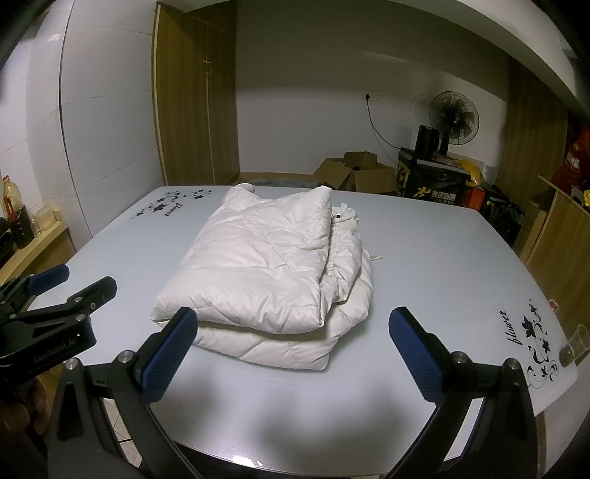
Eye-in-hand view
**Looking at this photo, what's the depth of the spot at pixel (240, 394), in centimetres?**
approx. 20.8 centimetres

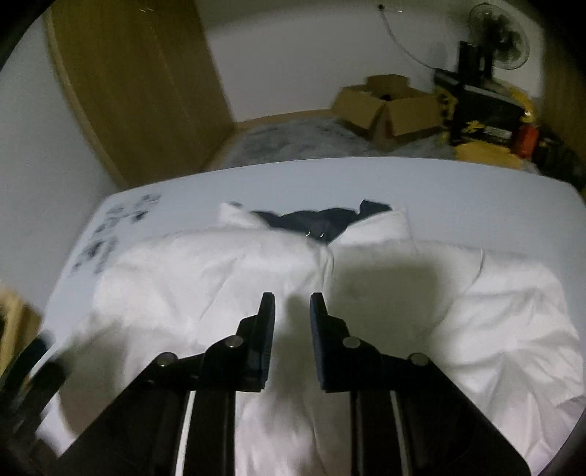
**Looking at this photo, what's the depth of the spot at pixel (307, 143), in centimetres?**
approx. 107.7 centimetres

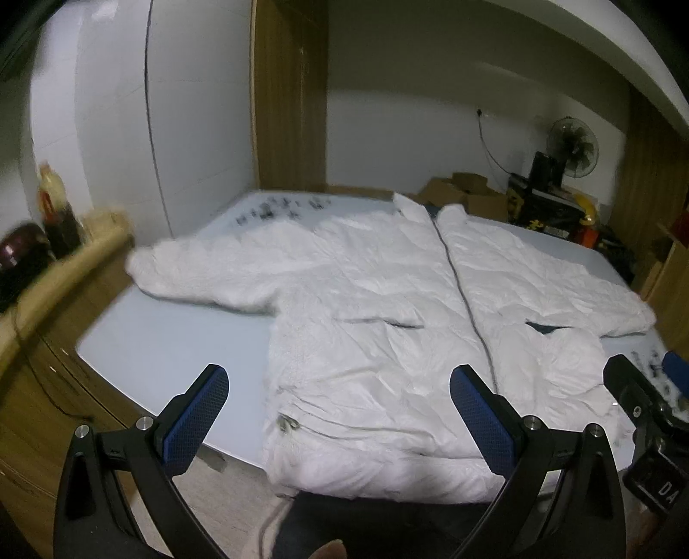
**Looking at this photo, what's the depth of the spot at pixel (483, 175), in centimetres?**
approx. 160.1 centimetres

